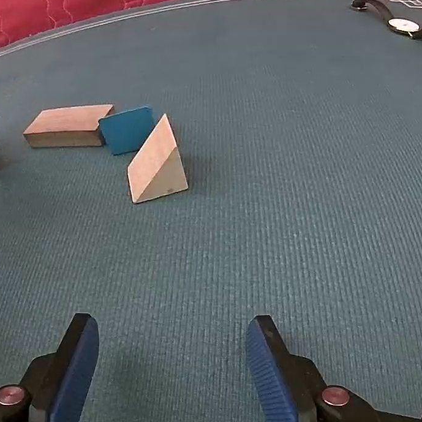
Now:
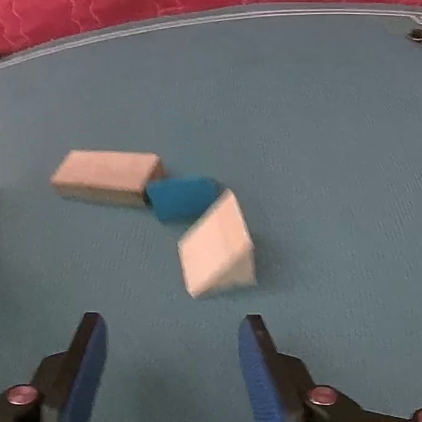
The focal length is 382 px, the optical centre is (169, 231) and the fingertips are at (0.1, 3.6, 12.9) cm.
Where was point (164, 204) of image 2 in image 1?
[114, 136]
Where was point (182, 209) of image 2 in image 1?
[129, 139]
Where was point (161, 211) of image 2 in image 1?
[113, 145]
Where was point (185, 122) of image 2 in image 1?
[141, 84]
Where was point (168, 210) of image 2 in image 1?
[119, 142]
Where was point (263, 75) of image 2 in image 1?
[214, 45]
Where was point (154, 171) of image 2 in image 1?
[107, 114]
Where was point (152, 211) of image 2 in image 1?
[107, 147]
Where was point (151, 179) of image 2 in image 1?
[103, 117]
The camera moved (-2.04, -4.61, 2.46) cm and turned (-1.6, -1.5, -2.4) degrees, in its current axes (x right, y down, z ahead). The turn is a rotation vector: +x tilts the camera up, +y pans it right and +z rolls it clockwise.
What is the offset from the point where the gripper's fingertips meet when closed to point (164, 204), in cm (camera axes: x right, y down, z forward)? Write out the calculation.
Same point in image 1: (114, 136)
Lens distortion: small
With the camera's turn undone = (114, 136) rotated by (1.6, 1.5, 2.4) degrees = (128, 123)
Parallax in y = 123 − 204 = -81 px
Pixels from centre = 123 − 231 = -108 px
Depth = (focal length × move down − pixels from centre × move ahead) ÷ parallax = (382 × (-4.61) − (-108) × 2.46) ÷ (-81) = (-1761.02 − (-265.68)) ÷ (-81) = -1495.34 ÷ (-81) = 18.5 cm
Right of the camera = (x − centre x) × depth ÷ focal length = (164 − 169) × 18.5 ÷ 382 = -0.2 cm
Down from the camera = (y − centre y) × depth ÷ focal length = (204 − 231) × 18.5 ÷ 382 = -1.3 cm
From the fingertips = (right, down, depth) − fingertips = (-0.2, -1.3, 18.5) − (0.1, 3.6, 12.9) = (-0.3, -4.9, 5.6) cm
Between the fingers? no
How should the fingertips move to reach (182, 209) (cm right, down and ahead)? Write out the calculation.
Same point in image 1: (129, 139)
Lens distortion: small
With the camera's turn undone = (129, 139) rotated by (1.6, 1.5, 2.4) degrees = (143, 126)
Parallax in y = 126 − 209 = -83 px
Pixels from centre = 126 − 231 = -105 px
Depth = (focal length × move down − pixels from centre × move ahead) ÷ parallax = (382 × (-4.61) − (-105) × 2.46) ÷ (-83) = (-1761.02 − (-258.3)) ÷ (-83) = -1502.72 ÷ (-83) = 18.1 cm
Right of the camera = (x − centre x) × depth ÷ focal length = (182 − 169) × 18.1 ÷ 382 = 0.6 cm
Down from the camera = (y − centre y) × depth ÷ focal length = (209 − 231) × 18.1 ÷ 382 = -1.0 cm
From the fingertips = (right, down, depth) − fingertips = (0.6, -1.0, 18.1) − (0.1, 3.6, 12.9) = (0.5, -4.6, 5.2) cm
Between the fingers? no
